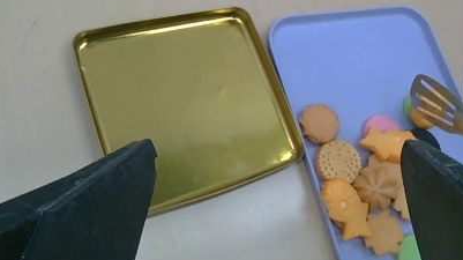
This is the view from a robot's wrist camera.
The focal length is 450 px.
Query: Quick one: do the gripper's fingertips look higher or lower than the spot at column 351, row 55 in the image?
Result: The gripper's fingertips are lower in the image.
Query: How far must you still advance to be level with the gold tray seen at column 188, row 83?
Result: Around 0.201 m to go.
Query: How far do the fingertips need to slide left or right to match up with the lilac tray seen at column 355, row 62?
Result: Around 0.074 m right.
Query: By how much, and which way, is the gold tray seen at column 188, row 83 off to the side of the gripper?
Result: From here, 0.095 m left.
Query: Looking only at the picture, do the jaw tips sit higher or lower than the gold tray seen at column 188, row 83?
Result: The jaw tips are lower in the picture.
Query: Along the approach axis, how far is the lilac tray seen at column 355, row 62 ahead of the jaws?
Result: It's 0.271 m.
